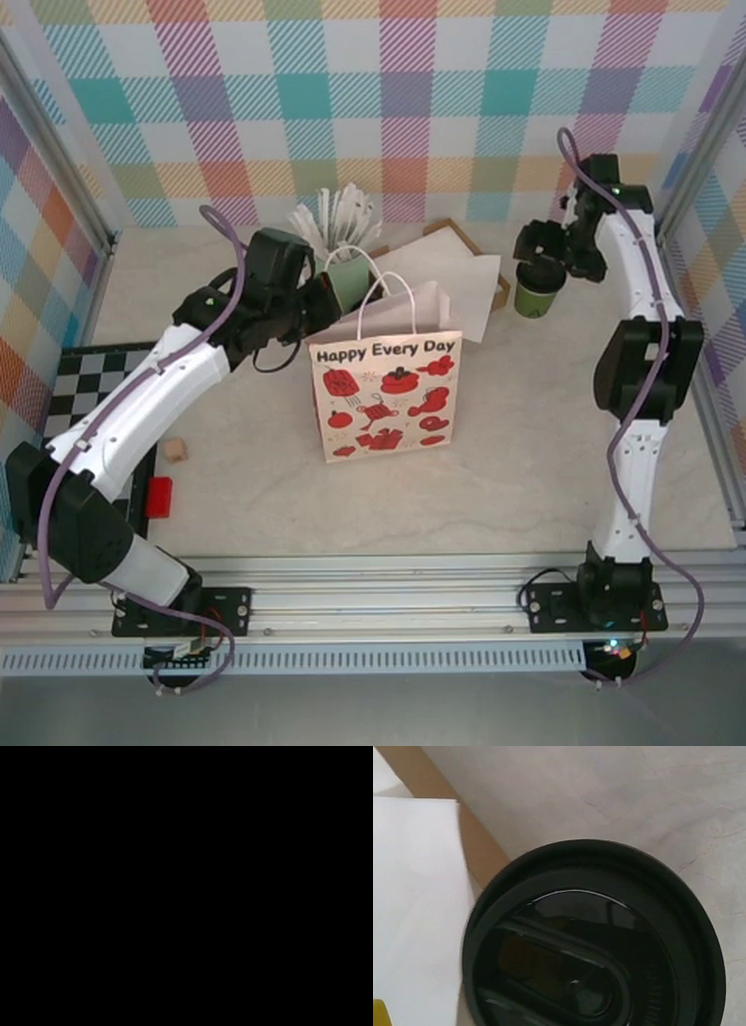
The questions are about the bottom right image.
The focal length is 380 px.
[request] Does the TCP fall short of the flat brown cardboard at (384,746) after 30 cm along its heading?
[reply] no
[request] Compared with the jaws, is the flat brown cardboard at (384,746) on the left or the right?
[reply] left
